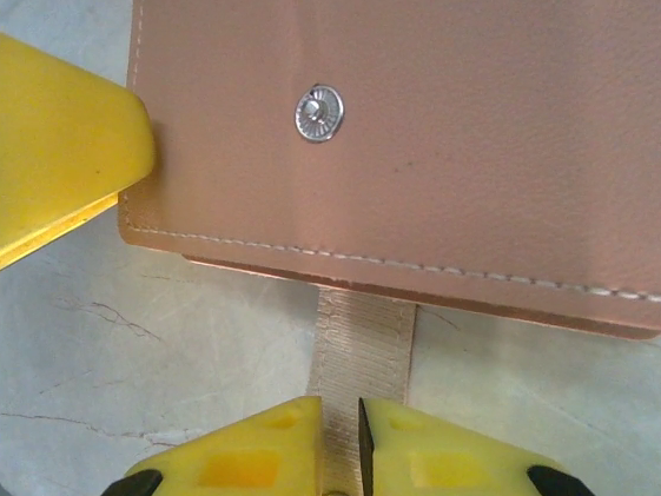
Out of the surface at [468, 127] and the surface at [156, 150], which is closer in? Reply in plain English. In the comparison between the surface at [468, 127] and the surface at [156, 150], the closer to the camera is the surface at [468, 127].
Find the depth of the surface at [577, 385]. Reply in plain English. The camera sees the surface at [577, 385] at a depth of 7.8cm.
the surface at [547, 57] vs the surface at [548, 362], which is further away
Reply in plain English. Of the surface at [547, 57] and the surface at [548, 362], the one farther from the camera is the surface at [548, 362].
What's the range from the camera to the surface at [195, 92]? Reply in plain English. The scene depth at the surface at [195, 92] is 9.1cm.
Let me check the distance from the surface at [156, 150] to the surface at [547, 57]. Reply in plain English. The estimated distance from the surface at [547, 57] to the surface at [156, 150] is 7.6cm.
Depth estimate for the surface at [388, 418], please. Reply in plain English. The surface at [388, 418] lies at roughly 7.8cm from the camera.
